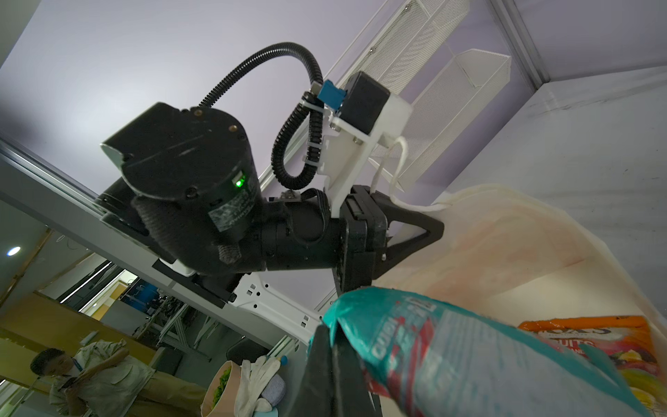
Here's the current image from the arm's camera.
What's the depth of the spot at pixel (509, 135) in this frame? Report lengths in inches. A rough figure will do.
Approximately 24 in.
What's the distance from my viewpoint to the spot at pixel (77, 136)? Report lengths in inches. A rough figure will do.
Approximately 21 in.
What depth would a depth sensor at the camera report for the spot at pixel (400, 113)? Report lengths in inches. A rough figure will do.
Approximately 6 in.
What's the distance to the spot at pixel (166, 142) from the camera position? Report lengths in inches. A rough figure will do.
Approximately 4 in.
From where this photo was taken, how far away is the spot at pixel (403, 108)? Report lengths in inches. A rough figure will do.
Approximately 6 in.
